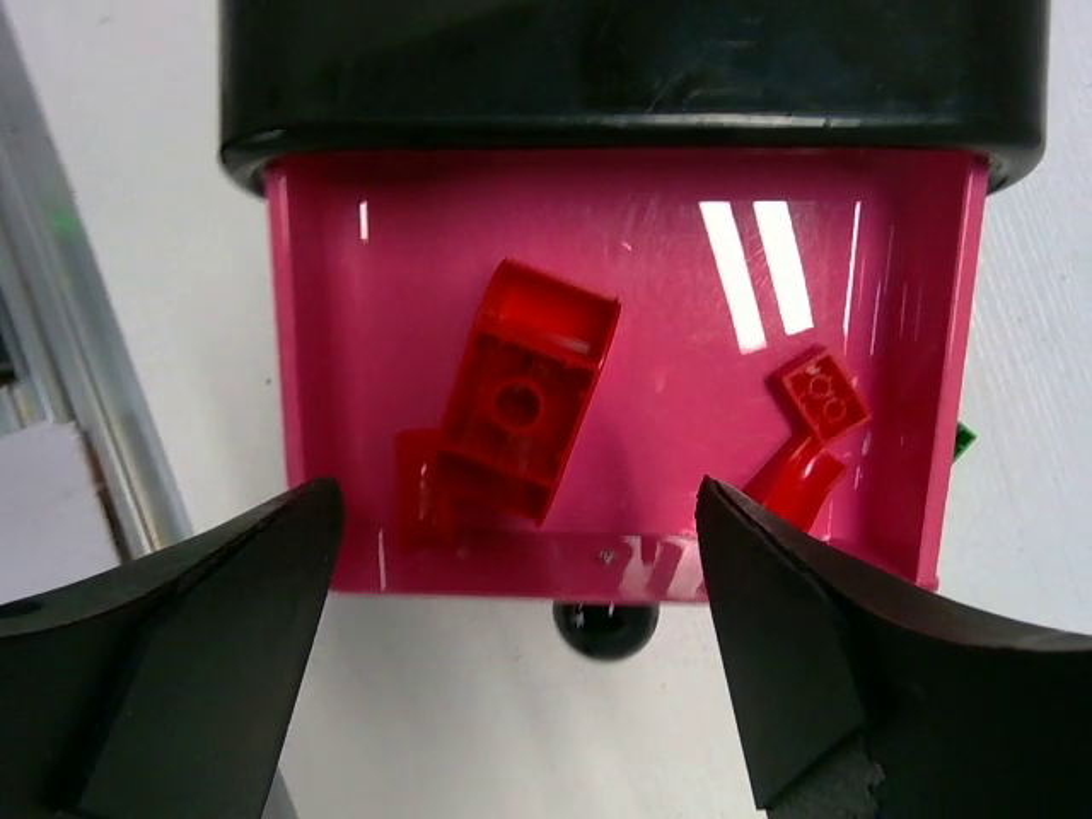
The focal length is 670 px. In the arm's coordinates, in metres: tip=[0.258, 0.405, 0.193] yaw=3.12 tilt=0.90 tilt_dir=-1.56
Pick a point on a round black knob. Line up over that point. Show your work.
Round black knob: pixel (604, 628)
Where the gripper would land: (522, 488)
Gap right in the picture ≈ 0.022 m
Gap up in the picture ≈ -0.040 m
Picture right, in the arm's axes = (cos(yaw), sin(yaw)) = (cos(3.12), sin(3.12)) = (-1.000, 0.022)
Picture up, in the arm's axes = (-sin(yaw), cos(yaw)) = (-0.022, -1.000)
Move = gap right · picture right + gap up · picture up = 0.022 · (-1.000, 0.022) + (-0.040) · (-0.022, -1.000) = (-0.021, 0.040) m
Goal = tip + move = (0.258, 0.405) + (-0.021, 0.040) = (0.237, 0.445) m
Length of the move = √((-0.021)² + 0.040²) = 0.045 m
Already lined up (within 0.02 m)? 0.045 ≥ 0.02, so no
